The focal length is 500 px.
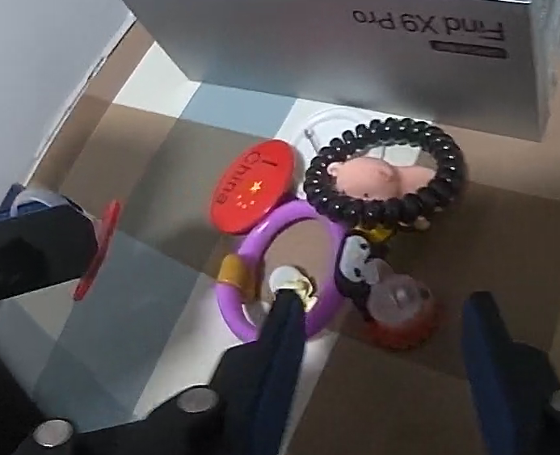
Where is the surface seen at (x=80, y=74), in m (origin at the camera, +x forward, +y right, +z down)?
(1.015, -0.458, -0.320)

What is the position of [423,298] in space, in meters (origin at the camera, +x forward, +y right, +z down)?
(0.137, 0.040, 0.021)

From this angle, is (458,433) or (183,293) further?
(183,293)

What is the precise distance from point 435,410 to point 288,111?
13.5 cm

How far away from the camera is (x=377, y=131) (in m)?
0.172

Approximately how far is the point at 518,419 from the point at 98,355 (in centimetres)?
17.7

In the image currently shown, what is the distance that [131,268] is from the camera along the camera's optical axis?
21.4cm

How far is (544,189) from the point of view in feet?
0.468

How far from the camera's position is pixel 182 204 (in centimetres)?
21.5

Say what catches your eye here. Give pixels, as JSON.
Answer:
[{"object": "purple bracelet", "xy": [264, 261]}]

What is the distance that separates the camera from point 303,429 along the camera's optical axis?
5.86 inches

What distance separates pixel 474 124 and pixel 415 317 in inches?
2.83

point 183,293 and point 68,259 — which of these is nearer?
point 68,259

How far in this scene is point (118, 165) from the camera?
0.250 m

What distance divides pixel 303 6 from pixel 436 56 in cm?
4.6

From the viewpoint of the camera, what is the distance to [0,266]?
0.107 meters

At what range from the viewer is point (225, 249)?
0.193 m

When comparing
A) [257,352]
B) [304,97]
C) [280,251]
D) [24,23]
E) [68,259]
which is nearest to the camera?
[257,352]
